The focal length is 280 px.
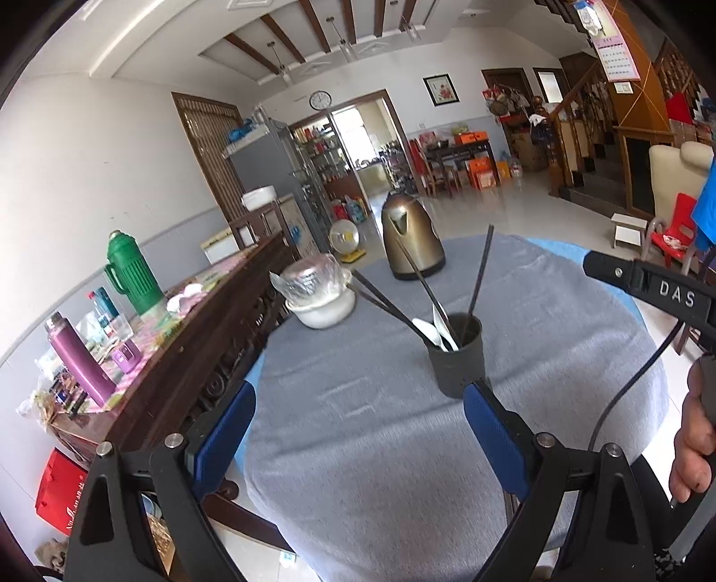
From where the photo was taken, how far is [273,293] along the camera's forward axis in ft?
2.904

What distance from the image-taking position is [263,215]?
63.77 inches

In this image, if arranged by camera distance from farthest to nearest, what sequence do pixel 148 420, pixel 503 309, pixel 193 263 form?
pixel 193 263 → pixel 503 309 → pixel 148 420

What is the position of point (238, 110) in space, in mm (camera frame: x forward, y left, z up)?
(3036, 1773, 2925)

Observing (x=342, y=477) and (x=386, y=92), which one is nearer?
(x=342, y=477)

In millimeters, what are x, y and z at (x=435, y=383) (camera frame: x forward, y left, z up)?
(396, -120, -117)

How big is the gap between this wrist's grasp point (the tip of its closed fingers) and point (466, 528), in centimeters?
24.0

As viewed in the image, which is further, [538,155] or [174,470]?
[538,155]

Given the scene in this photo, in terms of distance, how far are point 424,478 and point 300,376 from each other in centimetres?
33.2

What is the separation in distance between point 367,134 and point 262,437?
483.9 cm

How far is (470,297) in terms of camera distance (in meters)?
0.541

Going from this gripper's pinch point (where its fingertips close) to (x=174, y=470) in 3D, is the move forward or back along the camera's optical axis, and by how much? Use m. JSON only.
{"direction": "back", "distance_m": 0.077}

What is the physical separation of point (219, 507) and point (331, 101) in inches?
192.29

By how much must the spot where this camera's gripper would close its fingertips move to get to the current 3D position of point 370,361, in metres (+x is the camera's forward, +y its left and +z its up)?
(0.371, -0.025, -0.065)

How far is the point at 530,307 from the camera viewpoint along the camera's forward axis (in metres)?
0.438

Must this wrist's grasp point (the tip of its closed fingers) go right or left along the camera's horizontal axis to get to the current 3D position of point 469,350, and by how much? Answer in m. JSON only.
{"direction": "right", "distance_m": 0.136}

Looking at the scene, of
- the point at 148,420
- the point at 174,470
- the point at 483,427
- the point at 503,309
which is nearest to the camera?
the point at 174,470

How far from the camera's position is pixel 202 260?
6.212 ft

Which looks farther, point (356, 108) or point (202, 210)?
point (356, 108)

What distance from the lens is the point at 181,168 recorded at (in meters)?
1.785

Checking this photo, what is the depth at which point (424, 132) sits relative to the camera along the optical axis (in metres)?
3.727

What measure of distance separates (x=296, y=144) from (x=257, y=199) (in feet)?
6.689

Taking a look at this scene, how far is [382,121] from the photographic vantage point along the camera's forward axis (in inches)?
152.58

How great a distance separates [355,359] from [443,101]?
15.487ft

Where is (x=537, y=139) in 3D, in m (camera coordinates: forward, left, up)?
(2.055, -1.936, 1.790)

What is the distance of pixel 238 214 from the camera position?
257.6cm

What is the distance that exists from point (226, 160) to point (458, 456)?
3.309m
